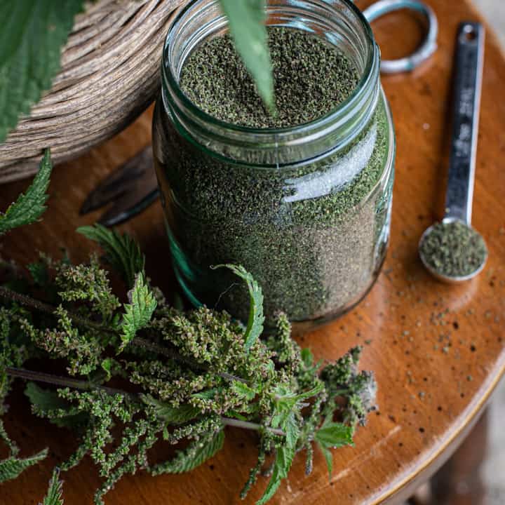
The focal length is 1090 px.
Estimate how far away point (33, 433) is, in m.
0.394
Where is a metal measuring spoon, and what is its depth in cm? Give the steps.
Position in the image: (463, 139)
Edge pixels: (452, 283), (473, 24)
Span in the image = √((473 - 452)² + (283 - 24)²) = 260 px
Physical span ≈ 10.7 cm
Distance = focal length · physical span / span in the image = 1090 · 10.7 / 260 = 44.9 cm
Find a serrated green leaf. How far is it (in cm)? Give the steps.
Position in the image: (254, 306)
Edge pixels: (240, 265), (257, 339)
Span in the image = √((257 - 240)² + (339 - 265)²) = 76 px
Physical span ≈ 2.3 cm
Distance = focal length · physical span / span in the image = 1090 · 2.3 / 76 = 33.0 cm
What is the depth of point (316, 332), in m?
0.417
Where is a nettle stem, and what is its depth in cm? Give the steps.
Position in the image: (112, 392)
Edge pixels: (5, 369), (283, 432)
Span in the image = √((283 - 5)² + (432 - 369)²) = 285 px
Physical span ≈ 9.6 cm
Distance = focal length · physical span / span in the image = 1090 · 9.6 / 285 = 36.7 cm
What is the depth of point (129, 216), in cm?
44.1
